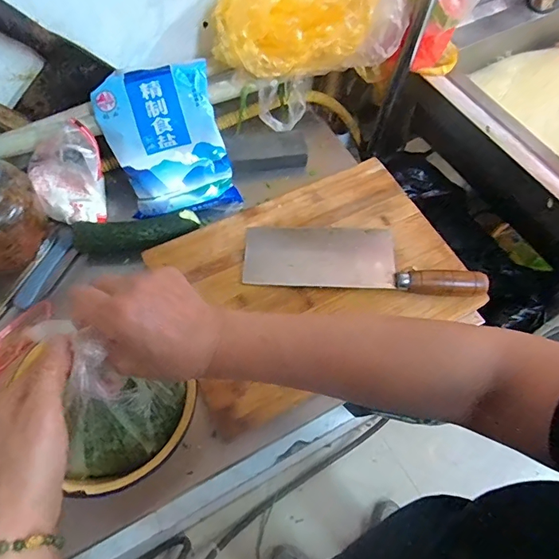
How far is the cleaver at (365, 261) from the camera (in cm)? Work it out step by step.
Endpoints: (242, 262), (486, 275)
Real size ~ 30.5 cm
Size in pixels = sqrt((486 - 242)**2 + (275 - 262)**2) = 244 px
Focal length ~ 450 px
Depth = focal length * real size / size in pixels = 450 * 30.5 / 244 = 56.2 cm
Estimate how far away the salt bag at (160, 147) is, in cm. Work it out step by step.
Endpoints: (143, 69), (177, 211)
Real size ~ 18.9 cm
Size in pixels = sqrt((177 - 143)**2 + (211 - 69)**2) = 146 px
Depth = focal length * real size / size in pixels = 450 * 18.9 / 146 = 58.3 cm
